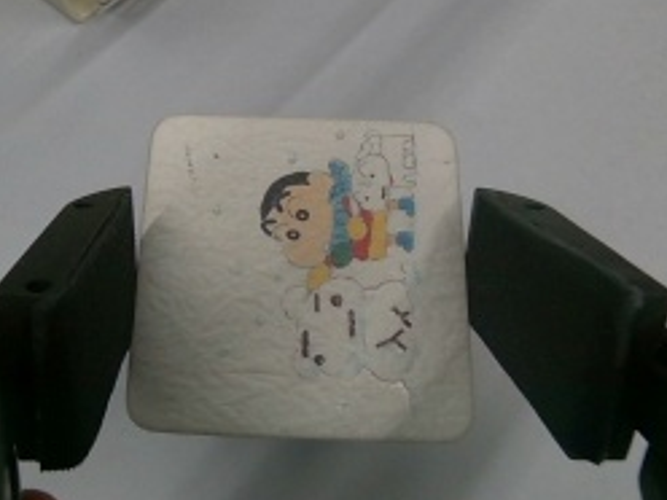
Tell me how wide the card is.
0.051 meters
